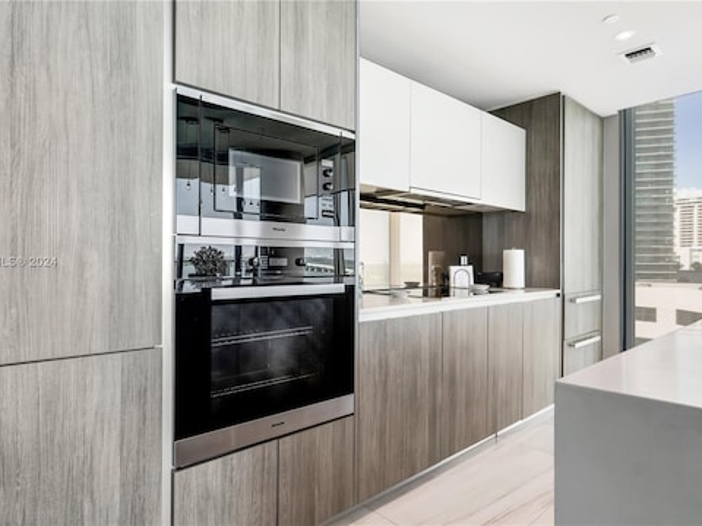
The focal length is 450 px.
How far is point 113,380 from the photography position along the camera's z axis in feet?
4.21

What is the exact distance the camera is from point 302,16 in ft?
5.69

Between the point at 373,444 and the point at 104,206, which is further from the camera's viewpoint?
the point at 373,444

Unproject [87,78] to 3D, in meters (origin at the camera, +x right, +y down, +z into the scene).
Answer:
(-0.73, -0.51, 1.23)

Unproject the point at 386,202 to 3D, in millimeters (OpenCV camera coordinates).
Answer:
(225, -384, 2852)

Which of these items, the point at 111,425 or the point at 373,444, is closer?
the point at 111,425

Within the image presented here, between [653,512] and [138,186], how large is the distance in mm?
1391

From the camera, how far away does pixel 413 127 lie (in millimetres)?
2484

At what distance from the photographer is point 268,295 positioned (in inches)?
64.0

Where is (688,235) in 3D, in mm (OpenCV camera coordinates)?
(2609, -210, 3561)

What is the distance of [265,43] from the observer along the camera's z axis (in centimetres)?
162

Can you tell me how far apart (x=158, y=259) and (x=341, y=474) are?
3.77ft

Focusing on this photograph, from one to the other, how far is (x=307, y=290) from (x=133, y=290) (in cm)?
64

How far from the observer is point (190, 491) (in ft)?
4.66

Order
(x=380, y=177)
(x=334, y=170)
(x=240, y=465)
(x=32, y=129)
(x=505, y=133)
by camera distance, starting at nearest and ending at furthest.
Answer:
(x=32, y=129) → (x=240, y=465) → (x=334, y=170) → (x=380, y=177) → (x=505, y=133)

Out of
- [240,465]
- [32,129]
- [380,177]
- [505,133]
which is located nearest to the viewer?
[32,129]

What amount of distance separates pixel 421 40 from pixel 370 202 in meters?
0.95

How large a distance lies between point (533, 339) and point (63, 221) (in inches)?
110

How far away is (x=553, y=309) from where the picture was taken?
3.26m

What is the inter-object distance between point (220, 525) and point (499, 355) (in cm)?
186

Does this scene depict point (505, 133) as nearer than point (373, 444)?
No

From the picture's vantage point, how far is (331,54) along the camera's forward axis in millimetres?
1843

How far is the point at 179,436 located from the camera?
4.61 ft
